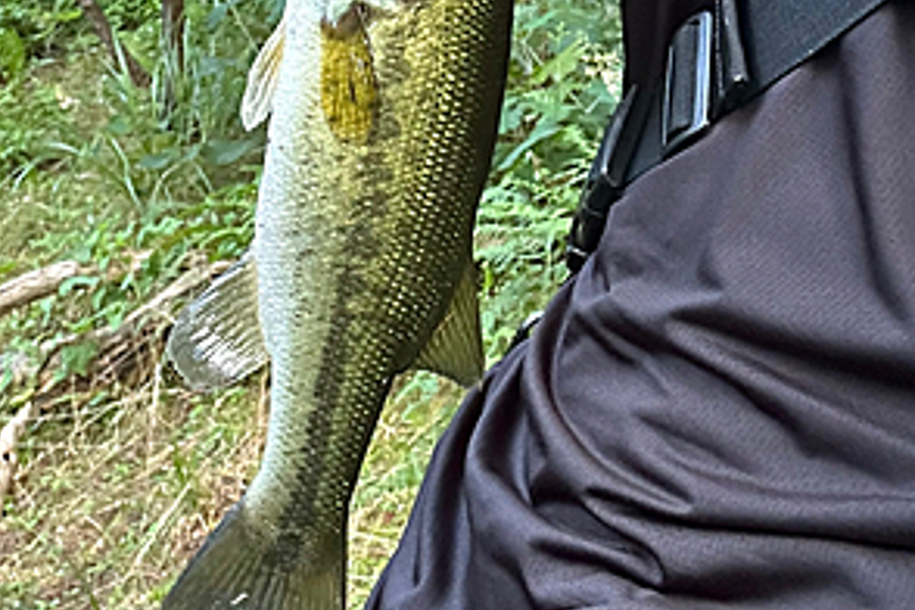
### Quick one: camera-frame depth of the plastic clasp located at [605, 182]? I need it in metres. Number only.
0.445

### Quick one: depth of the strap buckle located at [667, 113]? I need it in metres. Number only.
0.408

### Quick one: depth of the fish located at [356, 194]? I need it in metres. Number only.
0.500

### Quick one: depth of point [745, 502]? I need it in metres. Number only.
0.351

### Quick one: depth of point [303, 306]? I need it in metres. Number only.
0.516

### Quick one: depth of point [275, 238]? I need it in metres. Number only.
0.515

